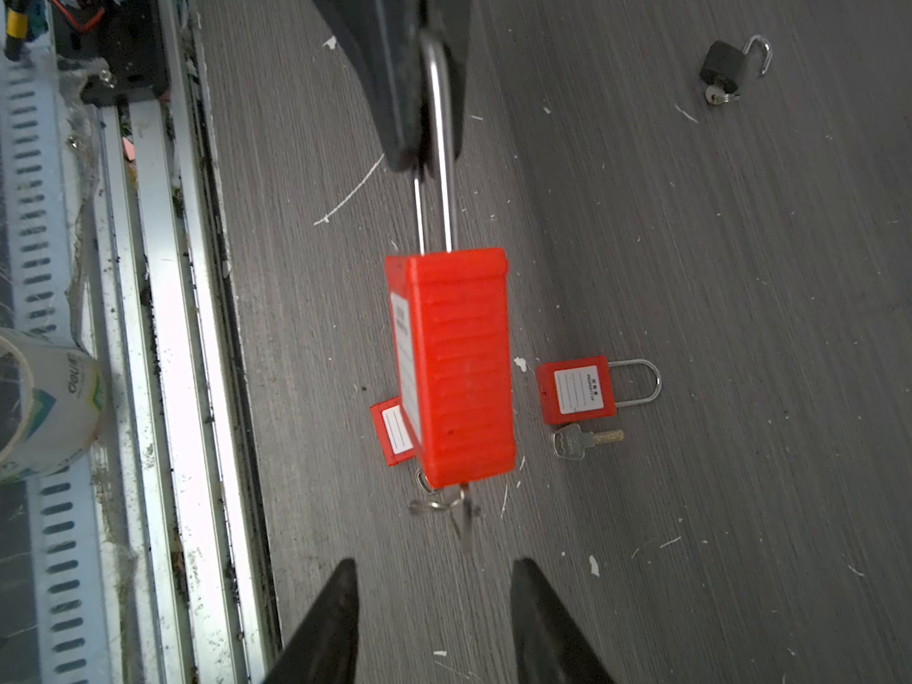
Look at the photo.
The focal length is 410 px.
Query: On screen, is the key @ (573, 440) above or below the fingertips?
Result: Above
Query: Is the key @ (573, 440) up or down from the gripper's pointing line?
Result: Down
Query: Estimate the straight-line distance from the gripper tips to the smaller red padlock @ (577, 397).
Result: Around 204 millimeters
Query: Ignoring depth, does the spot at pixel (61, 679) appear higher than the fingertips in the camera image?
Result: No
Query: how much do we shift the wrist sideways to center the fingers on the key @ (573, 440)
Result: Right: 96 millimeters
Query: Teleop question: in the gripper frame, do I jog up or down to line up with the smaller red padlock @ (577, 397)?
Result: Down
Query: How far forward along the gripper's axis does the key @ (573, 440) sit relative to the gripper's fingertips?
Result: Around 166 millimeters
